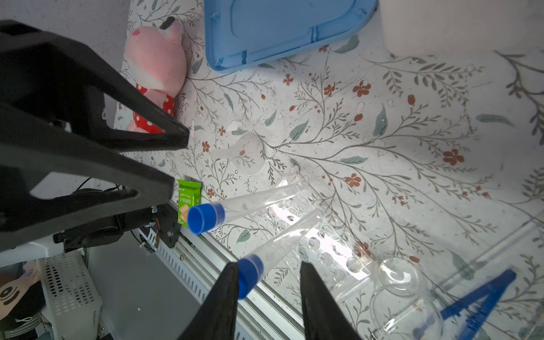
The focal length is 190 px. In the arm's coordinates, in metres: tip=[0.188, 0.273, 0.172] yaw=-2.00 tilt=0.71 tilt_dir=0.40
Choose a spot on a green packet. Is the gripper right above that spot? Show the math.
Green packet: pixel (189, 188)
Spot straight below the gripper: (338, 209)
Offset right in the image: about -0.253 m
Offset up in the image: about 0.010 m
Image right, in the arm's axes = (cos(yaw), sin(yaw)) = (cos(-2.00), sin(-2.00)) = (-0.416, -0.909)
Image up, in the arm's axes = (-sin(yaw), cos(yaw)) = (0.909, -0.416)
Move = offset right * image right + offset up * image up = -0.253 * (-0.416, -0.909) + 0.010 * (0.909, -0.416) = (0.114, 0.226) m
Goal = tip + move = (0.188, 0.273) + (0.114, 0.226) = (0.302, 0.499) m
Length of the move = sqrt(0.114^2 + 0.226^2) = 0.253 m
Lined up (within 0.02 m)? 0.253 >= 0.02, so no
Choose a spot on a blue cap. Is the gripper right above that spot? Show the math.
Blue cap: pixel (204, 215)
Spot straight below the gripper: (338, 209)
Offset right in the image: about -0.040 m
Offset up in the image: about 0.023 m, ignoring height (the point only appears below the landing spot because of the viewpoint)
Image right, in the arm's axes = (cos(yaw), sin(yaw)) = (cos(-2.00), sin(-2.00)) = (-0.416, -0.909)
Image up, in the arm's axes = (-sin(yaw), cos(yaw)) = (0.909, -0.416)
Move = offset right * image right + offset up * image up = -0.040 * (-0.416, -0.909) + 0.023 * (0.909, -0.416) = (0.038, 0.027) m
Goal = tip + move = (0.188, 0.273) + (0.038, 0.027) = (0.226, 0.300) m
Length of the move = sqrt(0.038^2 + 0.027^2) = 0.047 m
Lined up (within 0.02 m)? 0.047 >= 0.02, so no
